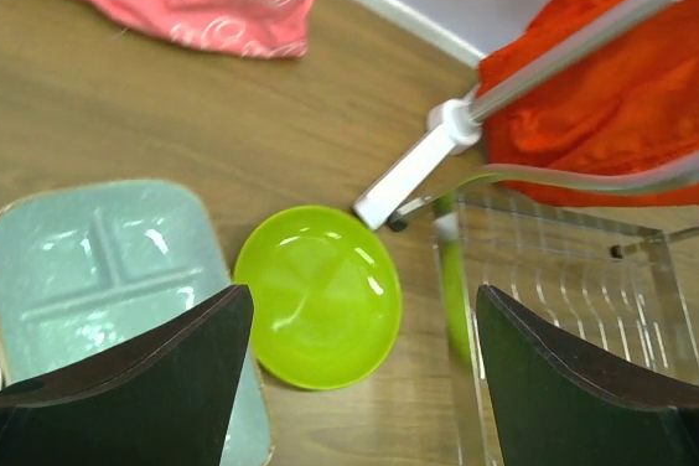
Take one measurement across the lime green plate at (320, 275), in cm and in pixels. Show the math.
True span ≈ 14.9 cm
Edges: (297, 208), (344, 385)
Span in the image = √((344 − 297)² + (385 − 208)²) = 183 px
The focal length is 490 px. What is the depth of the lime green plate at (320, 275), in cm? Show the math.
Depth = focal length × true span ÷ span in the image = 490 × 14.9 ÷ 183 = 39.9 cm
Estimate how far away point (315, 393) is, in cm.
38.6
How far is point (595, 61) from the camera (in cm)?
43.2
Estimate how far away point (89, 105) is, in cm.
35.6
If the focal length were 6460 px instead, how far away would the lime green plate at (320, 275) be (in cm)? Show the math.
Depth = focal length × true span ÷ span in the image = 6460 × 14.9 ÷ 183 = 526.0 cm
